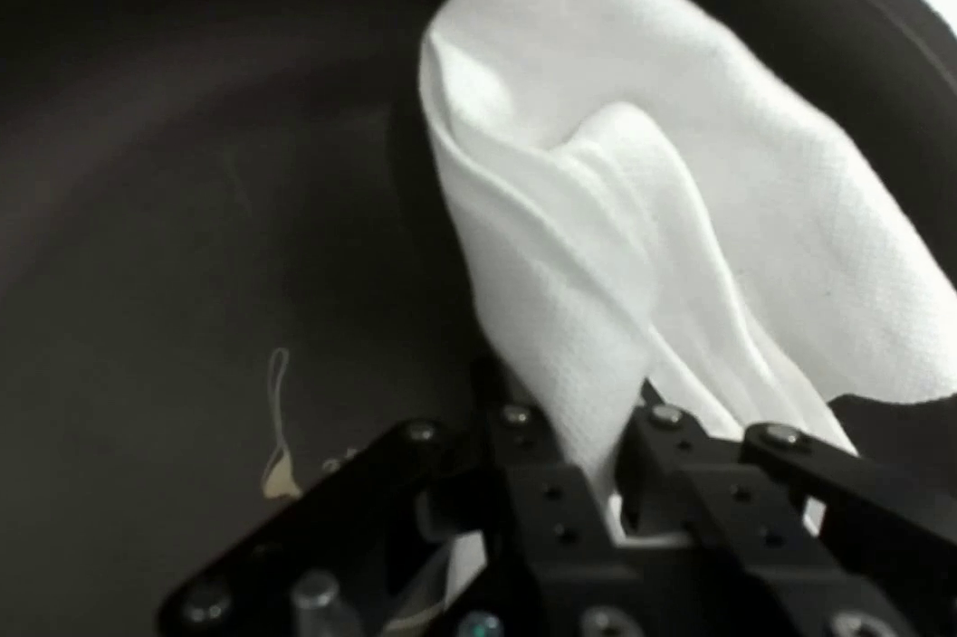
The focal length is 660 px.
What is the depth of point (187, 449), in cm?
18.0
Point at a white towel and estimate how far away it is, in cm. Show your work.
Position in the image: (698, 255)
Opposite edges: (489, 336), (822, 114)
Size in pixels = √((822 - 489)² + (336 - 114)²) = 400 px
True size ≈ 8.4 cm
Distance = focal length · true size / size in pixels = 660 · 8.4 / 400 = 13.9 cm
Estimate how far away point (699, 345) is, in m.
0.153
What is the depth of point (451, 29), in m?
0.142
